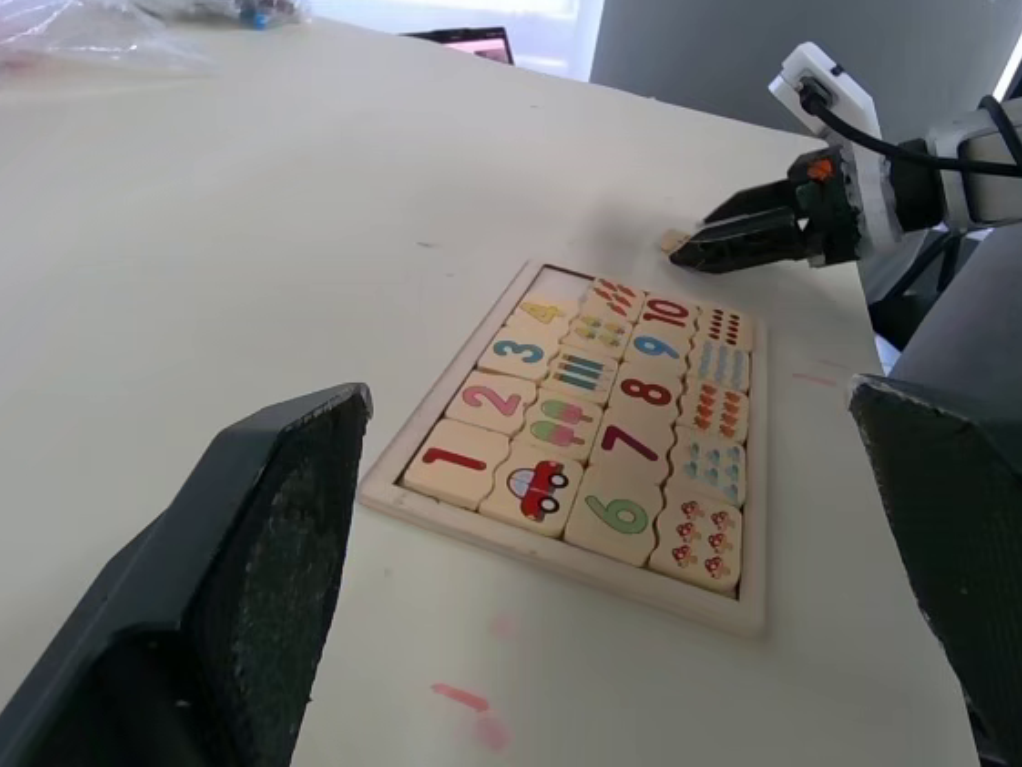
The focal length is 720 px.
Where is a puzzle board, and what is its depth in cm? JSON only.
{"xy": [587, 443], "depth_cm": 26.9}
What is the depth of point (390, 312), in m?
0.33
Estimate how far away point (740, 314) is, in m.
0.38
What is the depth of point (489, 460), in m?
0.25
